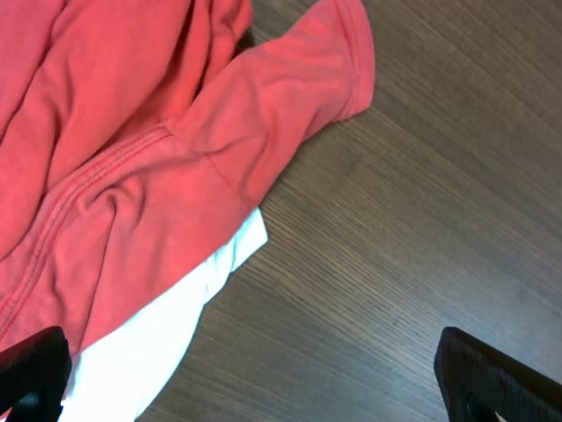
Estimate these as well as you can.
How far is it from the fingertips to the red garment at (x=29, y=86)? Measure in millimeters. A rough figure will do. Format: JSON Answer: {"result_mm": 156}
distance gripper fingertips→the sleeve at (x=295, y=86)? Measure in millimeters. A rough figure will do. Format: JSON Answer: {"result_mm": 152}
